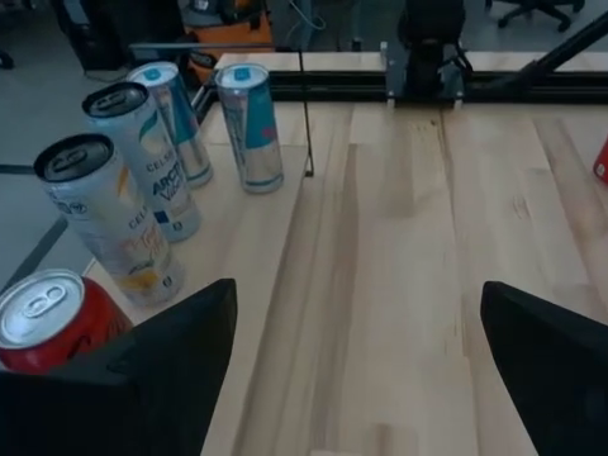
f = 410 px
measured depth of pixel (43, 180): 28.5 cm
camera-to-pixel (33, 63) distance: 303.6 cm
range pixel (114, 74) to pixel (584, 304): 313.6 cm
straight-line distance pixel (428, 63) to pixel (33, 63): 332.3 cm
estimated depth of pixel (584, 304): 39.3 cm
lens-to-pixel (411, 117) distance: 64.9 cm
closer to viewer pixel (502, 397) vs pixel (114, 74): pixel (502, 397)
